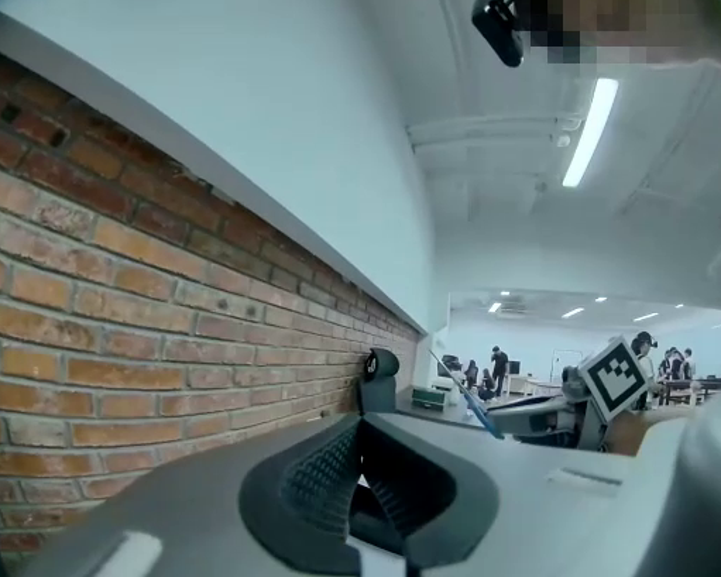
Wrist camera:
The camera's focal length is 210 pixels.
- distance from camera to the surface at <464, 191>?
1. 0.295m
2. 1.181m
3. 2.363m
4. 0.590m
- 3
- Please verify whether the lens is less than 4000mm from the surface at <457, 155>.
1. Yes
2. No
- 1
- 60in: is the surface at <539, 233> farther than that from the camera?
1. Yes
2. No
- 1
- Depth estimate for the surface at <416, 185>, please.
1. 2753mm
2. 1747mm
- 2
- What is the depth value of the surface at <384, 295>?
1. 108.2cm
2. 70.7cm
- 1
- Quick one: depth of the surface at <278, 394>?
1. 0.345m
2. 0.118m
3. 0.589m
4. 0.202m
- 3
